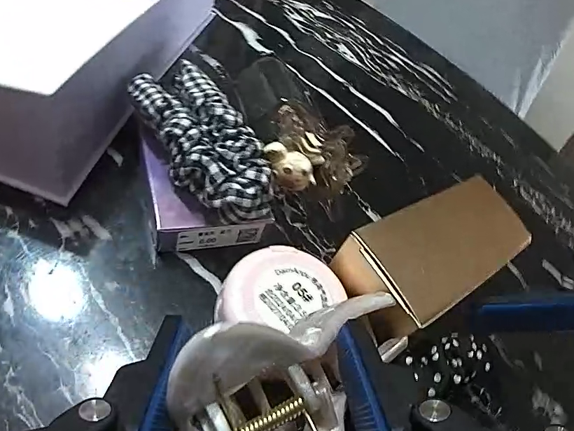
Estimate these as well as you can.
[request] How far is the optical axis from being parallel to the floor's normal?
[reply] 43°
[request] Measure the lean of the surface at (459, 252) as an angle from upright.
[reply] 87°
